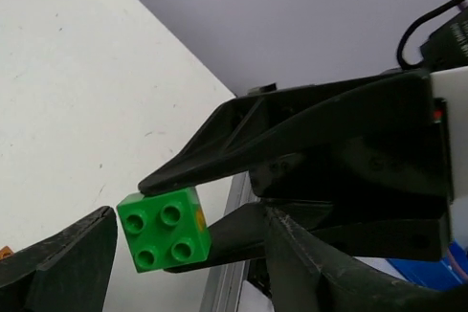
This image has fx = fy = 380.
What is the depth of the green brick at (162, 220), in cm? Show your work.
Physical span ≈ 3.1 cm
Endpoints: (158, 195), (172, 266)
Apparent span = √((172 − 158)² + (266 − 195)²) = 72 px
Distance = focal length × physical span / apparent span = 380 × 3.1 / 72 = 16.4 cm
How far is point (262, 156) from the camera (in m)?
0.159
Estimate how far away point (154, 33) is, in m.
0.588
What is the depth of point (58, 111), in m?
0.391
